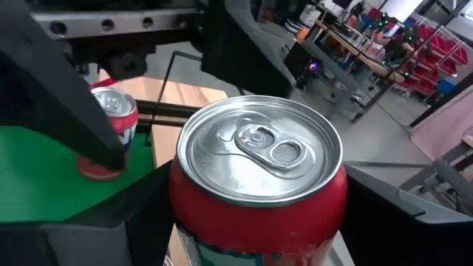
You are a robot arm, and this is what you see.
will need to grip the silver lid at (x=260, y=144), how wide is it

around 5.2 centimeters

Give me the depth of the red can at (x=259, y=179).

around 6.9 centimeters

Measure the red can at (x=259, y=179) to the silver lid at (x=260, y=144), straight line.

around 1.4 centimeters

